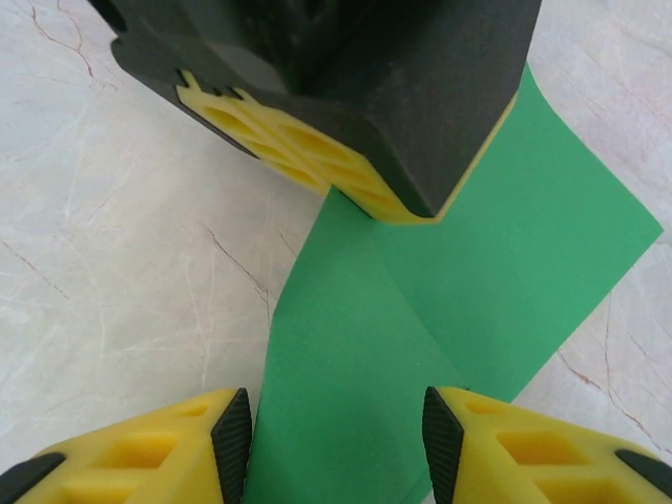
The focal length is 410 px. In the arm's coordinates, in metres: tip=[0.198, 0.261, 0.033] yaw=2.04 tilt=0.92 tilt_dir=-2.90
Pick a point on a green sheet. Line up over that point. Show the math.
Green sheet: at (465, 301)
Where the gripper would land: (321, 413)
Offset right in the image ≈ 0.046 m
Offset up in the image ≈ 0.033 m
Image right, in the arm's axes = (cos(yaw), sin(yaw)) = (cos(2.04), sin(2.04)) = (-0.452, 0.892)
Image up, in the arm's axes = (-sin(yaw), cos(yaw)) = (-0.892, -0.452)
Move = offset right × image right + offset up × image up = 0.046 × (-0.452, 0.892) + 0.033 × (-0.892, -0.452) = (-0.050, 0.026) m
New position = tip + move = (0.198, 0.261) + (-0.050, 0.026) = (0.148, 0.287) m
Distance to move = √((-0.050)² + 0.026²) = 0.056 m
Lined up before the move (within 0.02 m)? 0.056 ≥ 0.02, so no
